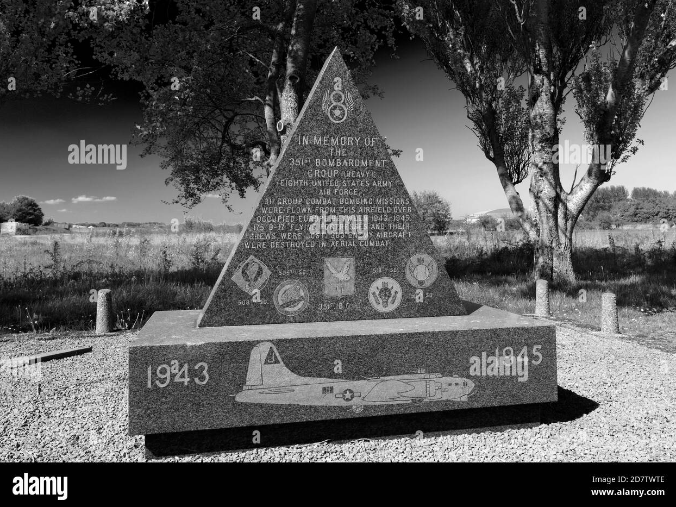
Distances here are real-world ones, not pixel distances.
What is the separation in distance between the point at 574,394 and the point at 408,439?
200 cm

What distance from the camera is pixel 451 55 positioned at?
41.2 feet

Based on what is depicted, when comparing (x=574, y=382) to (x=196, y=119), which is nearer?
(x=574, y=382)

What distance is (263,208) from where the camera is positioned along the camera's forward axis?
3844 mm

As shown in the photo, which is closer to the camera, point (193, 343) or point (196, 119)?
point (193, 343)

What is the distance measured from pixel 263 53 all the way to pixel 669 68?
1047 centimetres

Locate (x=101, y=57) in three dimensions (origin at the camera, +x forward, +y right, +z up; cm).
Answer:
(1183, -616, 511)

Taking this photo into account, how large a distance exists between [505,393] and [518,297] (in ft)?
22.2

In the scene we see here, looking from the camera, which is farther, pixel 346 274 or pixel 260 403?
pixel 346 274

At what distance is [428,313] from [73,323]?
6.40m

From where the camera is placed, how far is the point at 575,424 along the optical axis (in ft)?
12.3

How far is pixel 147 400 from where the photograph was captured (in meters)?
3.15

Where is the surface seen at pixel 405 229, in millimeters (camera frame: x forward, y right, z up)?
(4080, 602, 220)

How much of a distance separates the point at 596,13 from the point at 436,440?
1335 centimetres

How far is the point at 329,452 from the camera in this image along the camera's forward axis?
3305 mm

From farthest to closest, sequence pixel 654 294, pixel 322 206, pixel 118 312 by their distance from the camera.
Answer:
1. pixel 654 294
2. pixel 118 312
3. pixel 322 206

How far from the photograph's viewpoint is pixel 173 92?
11.4 m

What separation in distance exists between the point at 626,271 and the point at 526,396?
1217 cm

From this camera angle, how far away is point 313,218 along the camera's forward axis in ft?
12.8

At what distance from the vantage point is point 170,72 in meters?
11.2

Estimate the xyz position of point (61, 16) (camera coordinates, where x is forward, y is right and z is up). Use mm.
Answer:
(9885, -6016, 5170)

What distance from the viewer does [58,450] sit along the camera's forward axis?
3344mm
